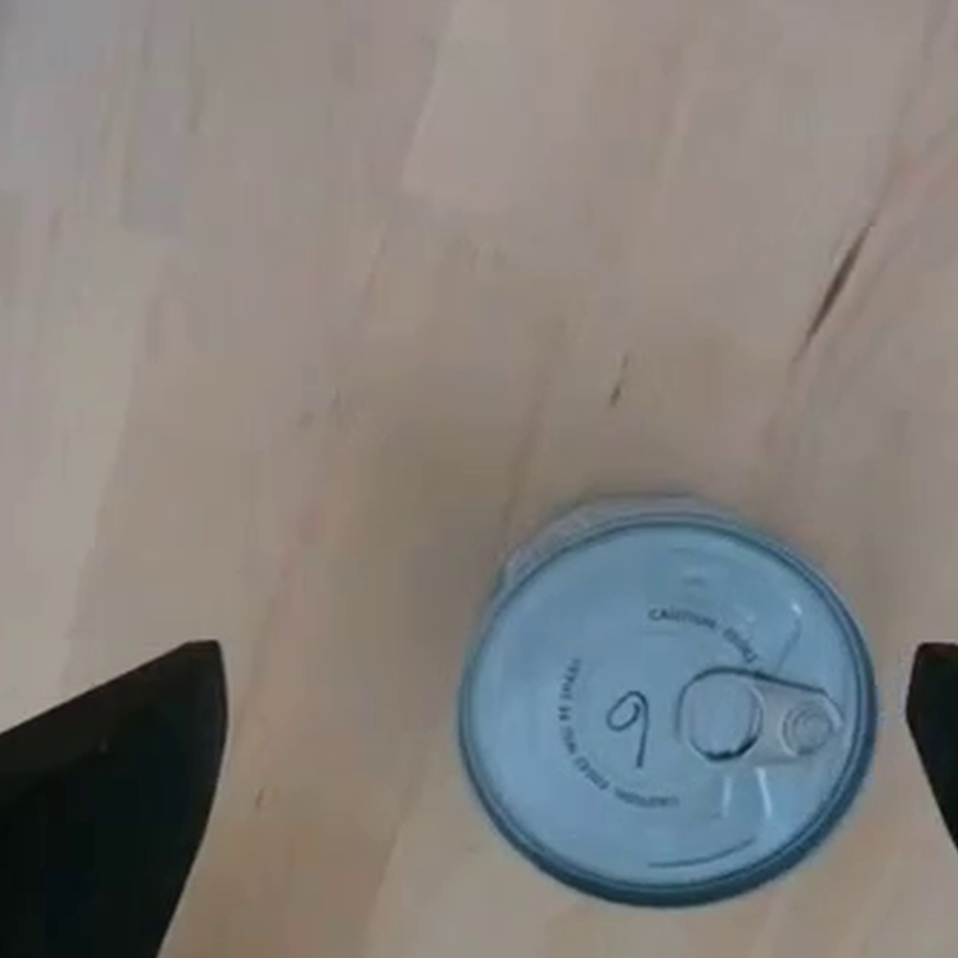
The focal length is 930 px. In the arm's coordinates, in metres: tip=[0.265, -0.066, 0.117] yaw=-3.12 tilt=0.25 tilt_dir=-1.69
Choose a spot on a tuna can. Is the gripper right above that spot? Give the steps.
Tuna can: at (669, 701)
Spot straight below the gripper: (510, 579)
Gap right in the picture ≈ 0.031 m
Gap up in the picture ≈ -0.025 m
Picture right, in the arm's axes = (cos(yaw), sin(yaw)) = (cos(-3.12), sin(-3.12)) = (-1.000, -0.022)
Picture up, in the arm's axes = (-sin(yaw), cos(yaw)) = (0.022, -1.000)
Move = gap right * picture right + gap up * picture up = 0.031 * (-1.000, -0.022) + (-0.025) * (0.022, -1.000) = (-0.032, 0.024) m
Goal = tip + move = (0.265, -0.066) + (-0.032, 0.024) = (0.233, -0.042) m
Length of the move = sqrt((-0.032)^2 + 0.024^2) = 0.040 m
Lined up (within 0.02 m)? 0.040 >= 0.02, so no
